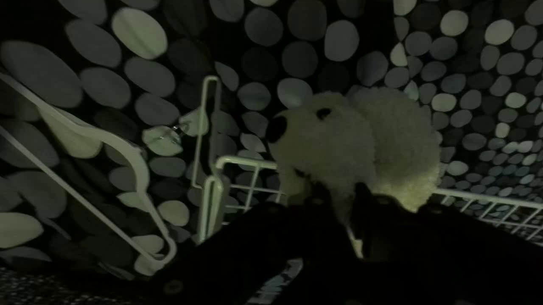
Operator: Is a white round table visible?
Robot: no
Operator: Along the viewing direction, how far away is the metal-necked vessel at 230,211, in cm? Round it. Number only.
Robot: no metal-necked vessel in view
